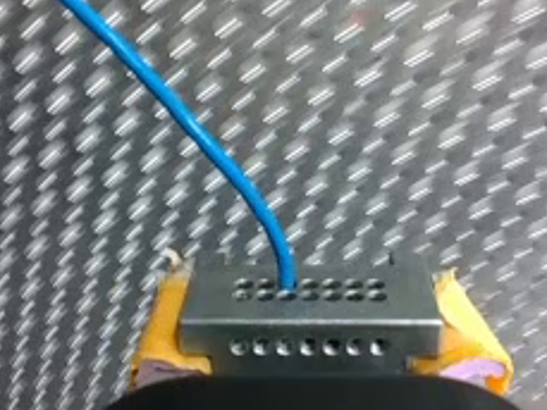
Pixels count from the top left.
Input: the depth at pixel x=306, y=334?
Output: 11cm.
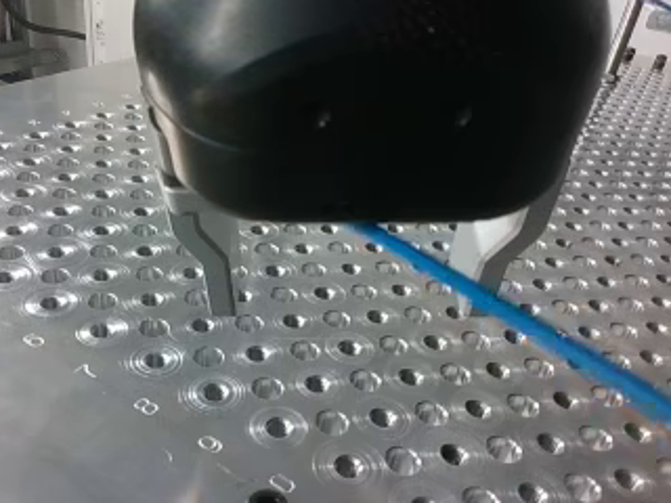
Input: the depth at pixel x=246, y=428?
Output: 16cm.
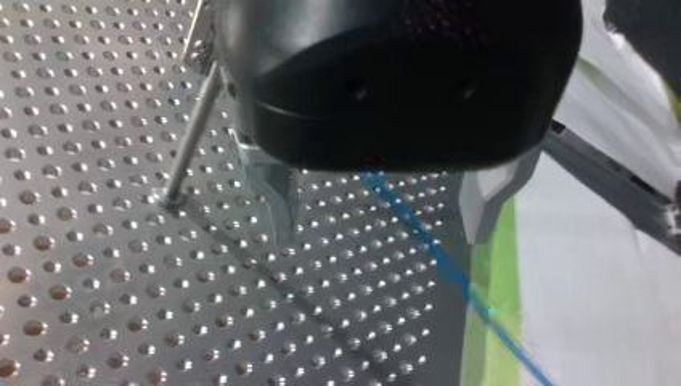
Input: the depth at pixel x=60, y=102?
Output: 29cm.
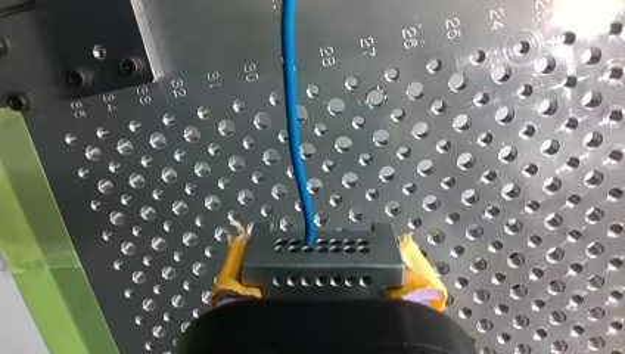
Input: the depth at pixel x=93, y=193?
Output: 26cm.
